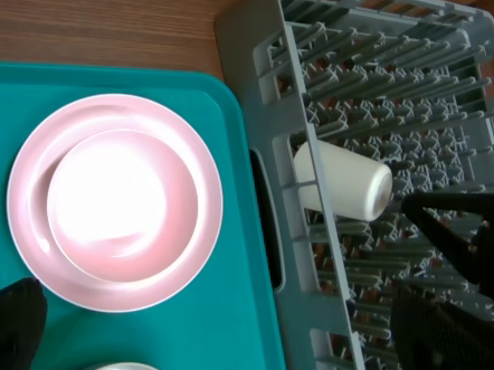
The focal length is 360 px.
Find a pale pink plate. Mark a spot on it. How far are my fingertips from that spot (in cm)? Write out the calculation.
Where the fingertips would meet: pixel (216, 298), depth ≈ 9.5 cm
Pale pink plate: pixel (115, 225), depth ≈ 31.7 cm
Forward = object depth - fingertip depth = 31.7 - 9.5 = 22.2 cm
Right of the fingertips ≈ -9.0 cm
Down from the fingertips ≈ 1.5 cm
Straight-line distance = sqrt(forward^2 + right^2 + down^2) = sqrt(22.2^2 + (-9.0)^2 + 1.5^2) = 24.0 cm
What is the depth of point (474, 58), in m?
0.589
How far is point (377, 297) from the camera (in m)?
0.459
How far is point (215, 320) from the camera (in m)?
0.356
